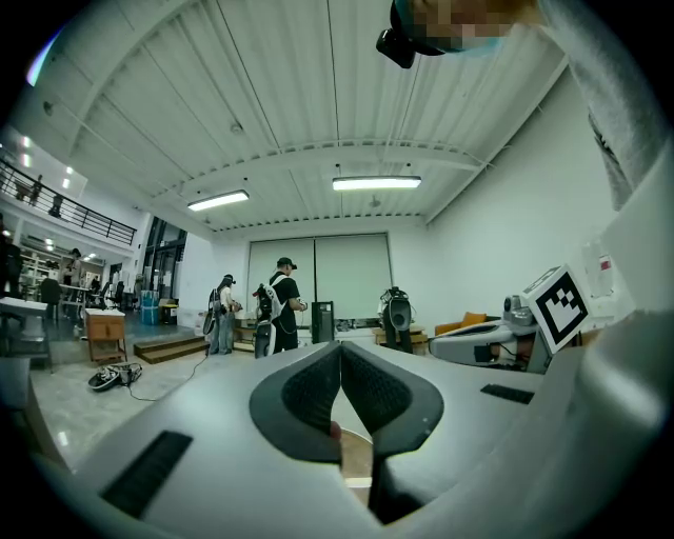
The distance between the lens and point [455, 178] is 227.7 centimeters.
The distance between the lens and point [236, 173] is 188.6 centimeters.
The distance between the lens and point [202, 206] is 212.6 centimeters.
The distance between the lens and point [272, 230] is 393.1 centimeters.
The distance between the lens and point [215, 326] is 265.6 centimeters.
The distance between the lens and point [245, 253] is 390.9 centimeters.
